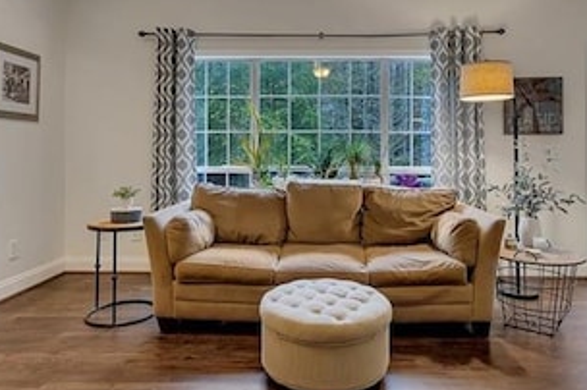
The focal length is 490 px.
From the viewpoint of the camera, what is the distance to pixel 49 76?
4.28 m

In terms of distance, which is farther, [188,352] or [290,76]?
[290,76]

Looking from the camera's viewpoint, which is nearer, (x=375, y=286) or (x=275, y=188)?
(x=375, y=286)

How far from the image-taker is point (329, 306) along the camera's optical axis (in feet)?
8.08

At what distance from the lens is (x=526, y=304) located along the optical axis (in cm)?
360

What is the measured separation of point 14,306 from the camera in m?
3.68

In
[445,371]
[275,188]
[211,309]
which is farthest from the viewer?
[275,188]

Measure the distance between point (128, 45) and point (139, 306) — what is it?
233 centimetres

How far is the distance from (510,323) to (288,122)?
244cm

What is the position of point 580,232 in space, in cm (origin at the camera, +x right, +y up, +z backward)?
(253, -31, -426)

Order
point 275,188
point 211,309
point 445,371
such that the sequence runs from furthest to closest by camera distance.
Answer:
1. point 275,188
2. point 211,309
3. point 445,371

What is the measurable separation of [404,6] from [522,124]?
148 centimetres

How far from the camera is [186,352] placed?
289cm

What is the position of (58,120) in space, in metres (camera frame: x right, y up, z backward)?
(-2.10, 0.70, -4.49)

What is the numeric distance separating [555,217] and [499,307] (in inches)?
49.6

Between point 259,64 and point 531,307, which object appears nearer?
point 531,307

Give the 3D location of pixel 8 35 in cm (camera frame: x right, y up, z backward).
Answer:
(-214, 122, -371)

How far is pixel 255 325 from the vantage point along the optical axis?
323cm

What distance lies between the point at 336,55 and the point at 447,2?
109 centimetres

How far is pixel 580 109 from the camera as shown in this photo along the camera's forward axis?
13.6ft

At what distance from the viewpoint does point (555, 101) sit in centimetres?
414

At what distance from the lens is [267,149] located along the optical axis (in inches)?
176

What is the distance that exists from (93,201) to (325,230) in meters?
2.32
